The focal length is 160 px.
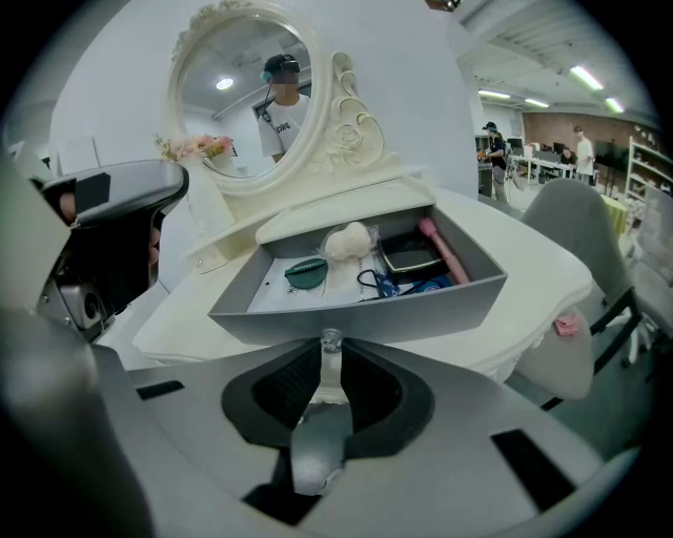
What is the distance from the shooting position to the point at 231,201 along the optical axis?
418 mm

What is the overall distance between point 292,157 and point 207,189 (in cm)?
25.7

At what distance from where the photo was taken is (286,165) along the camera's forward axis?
0.364 metres

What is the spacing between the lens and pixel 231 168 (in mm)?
439

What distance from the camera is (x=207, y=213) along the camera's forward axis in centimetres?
36.8

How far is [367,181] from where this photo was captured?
10.88 inches

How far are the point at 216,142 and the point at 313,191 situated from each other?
37.1 cm

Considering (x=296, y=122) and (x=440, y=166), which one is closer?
(x=440, y=166)

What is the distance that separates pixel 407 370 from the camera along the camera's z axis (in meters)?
0.064

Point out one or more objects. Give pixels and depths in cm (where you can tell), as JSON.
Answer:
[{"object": "green disc", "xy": [306, 272]}, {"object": "clear drawer knob", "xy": [330, 339]}, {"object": "white puff", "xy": [346, 242], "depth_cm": 18.0}]

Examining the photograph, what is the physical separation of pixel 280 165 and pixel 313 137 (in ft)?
0.370

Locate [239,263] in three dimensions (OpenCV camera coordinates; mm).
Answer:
(-269, -4, 406)

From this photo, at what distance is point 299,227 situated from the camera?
0.672 ft

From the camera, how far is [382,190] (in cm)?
24.1

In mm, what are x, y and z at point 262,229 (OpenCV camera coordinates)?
(-112, -54, 230)

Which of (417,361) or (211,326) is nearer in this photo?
(417,361)

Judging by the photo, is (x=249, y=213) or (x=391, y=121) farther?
(x=249, y=213)

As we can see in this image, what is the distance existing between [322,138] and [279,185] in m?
0.169
